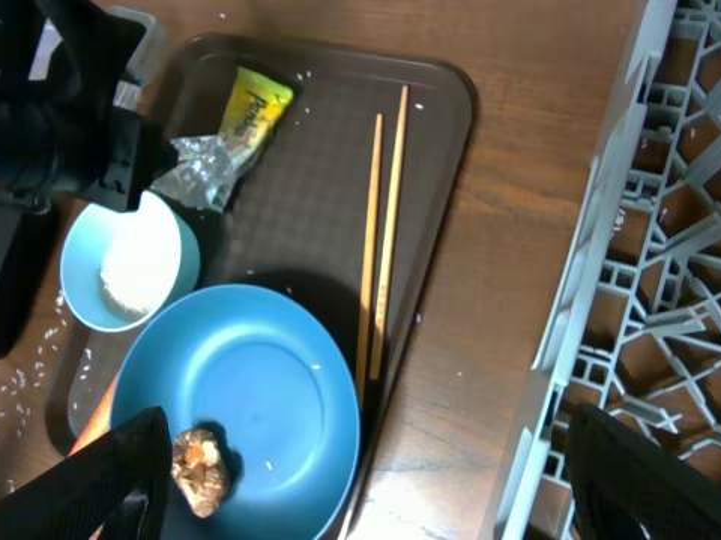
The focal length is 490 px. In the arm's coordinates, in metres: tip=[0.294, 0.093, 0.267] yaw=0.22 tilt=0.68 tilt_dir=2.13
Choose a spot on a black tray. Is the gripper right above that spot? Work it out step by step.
Black tray: at (284, 242)
Going straight down, the gripper lands at: (470, 390)
Error right in the picture ~ -0.149 m
Error up in the picture ~ 0.118 m
Picture right, in the arm's axes = (cos(yaw), sin(yaw)) = (cos(0.22), sin(0.22)) = (0.976, 0.218)
Picture up, in the arm's axes = (-sin(yaw), cos(yaw)) = (-0.218, 0.976)
Move = error right * picture right + error up * picture up = -0.149 * (0.976, 0.218) + 0.118 * (-0.218, 0.976) = (-0.171, 0.083) m
Goal = tip + move = (0.294, 0.093) + (-0.171, 0.083) = (0.123, 0.176) m
Distance to move = sqrt((-0.171)**2 + 0.083**2) = 0.190 m
Lined up (within 0.02 m)? 0.190 >= 0.02, so no
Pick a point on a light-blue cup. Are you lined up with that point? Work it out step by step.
Light-blue cup: at (98, 224)
Going straight down, the gripper lands at: (470, 390)
Error right in the picture ~ -0.312 m
Error up in the picture ~ 0.136 m
Picture right, in the arm's axes = (cos(yaw), sin(yaw)) = (cos(0.22), sin(0.22)) = (0.976, 0.218)
Picture up, in the arm's axes = (-sin(yaw), cos(yaw)) = (-0.218, 0.976)
Move = error right * picture right + error up * picture up = -0.312 * (0.976, 0.218) + 0.136 * (-0.218, 0.976) = (-0.334, 0.065) m
Goal = tip + move = (0.294, 0.093) + (-0.334, 0.065) = (-0.040, 0.158) m
Distance to move = sqrt((-0.334)**2 + 0.065**2) = 0.340 m
Lined up (within 0.02 m)? 0.340 >= 0.02, so no
